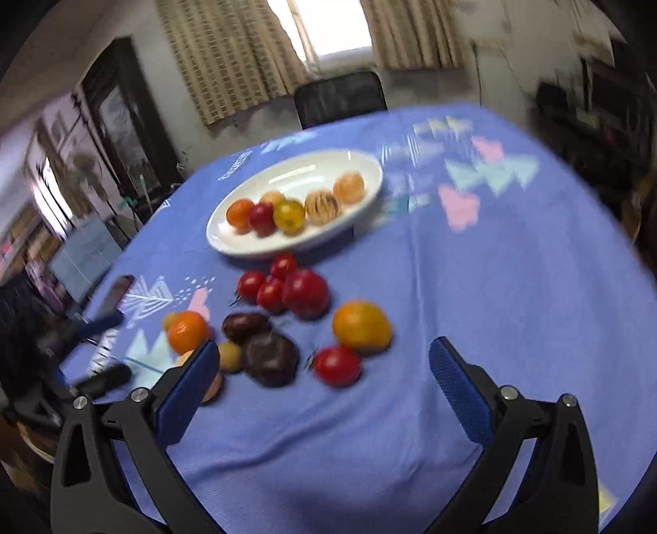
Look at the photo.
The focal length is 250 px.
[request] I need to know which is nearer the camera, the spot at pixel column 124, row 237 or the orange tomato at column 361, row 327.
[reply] orange tomato at column 361, row 327
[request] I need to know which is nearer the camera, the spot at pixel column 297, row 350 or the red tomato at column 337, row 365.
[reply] red tomato at column 337, row 365
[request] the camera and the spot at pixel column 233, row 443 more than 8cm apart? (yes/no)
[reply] yes
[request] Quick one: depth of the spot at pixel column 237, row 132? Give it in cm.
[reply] 133.2
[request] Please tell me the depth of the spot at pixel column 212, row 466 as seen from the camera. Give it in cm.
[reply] 12.8
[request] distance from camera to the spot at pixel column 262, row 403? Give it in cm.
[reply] 16.6
